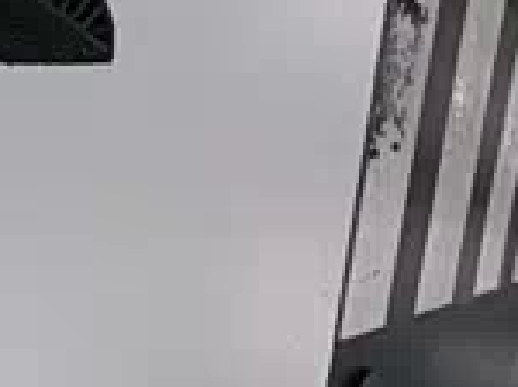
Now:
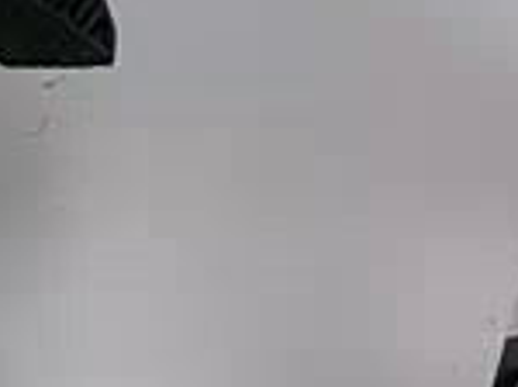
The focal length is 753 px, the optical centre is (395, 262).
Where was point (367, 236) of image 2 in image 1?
[199, 220]
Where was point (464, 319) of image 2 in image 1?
[297, 294]
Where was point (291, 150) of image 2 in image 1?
[121, 143]
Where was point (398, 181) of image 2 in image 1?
[222, 169]
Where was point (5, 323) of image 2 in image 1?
out of view
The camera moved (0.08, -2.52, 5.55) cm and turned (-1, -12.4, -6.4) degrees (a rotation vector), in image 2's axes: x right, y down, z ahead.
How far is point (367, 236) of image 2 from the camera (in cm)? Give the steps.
Same point in image 1: (199, 220)
Lens distortion: small
Without the rotation = (199, 220) rotated by (1, 12.4, 6.4) degrees = (372, 196)
Shift in y = 196 − 236 = -40 px
Pixels from centre = 196 − 262 = -66 px
Depth = (focal length × move down − pixels from centre × move ahead) / shift = (753 × (-2.52) − (-66) × 5.55) / (-40) = (-1897.56 − (-366.3)) / (-40) = -1531.26 / (-40) = 38.3 cm
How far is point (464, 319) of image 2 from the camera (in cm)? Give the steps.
Same point in image 1: (297, 294)
Lens distortion: small
Without the rotation = (297, 294) rotated by (1, 12.4, 6.4) degrees = (458, 279)
Shift in y = 279 − 319 = -40 px
Pixels from centre = 279 − 262 = 17 px
Depth = (focal length × move down − pixels from centre × move ahead) / shift = (753 × (-2.52) − 17 × 5.55) / (-40) = (-1897.56 − 94.35) / (-40) = -1991.91 / (-40) = 49.8 cm
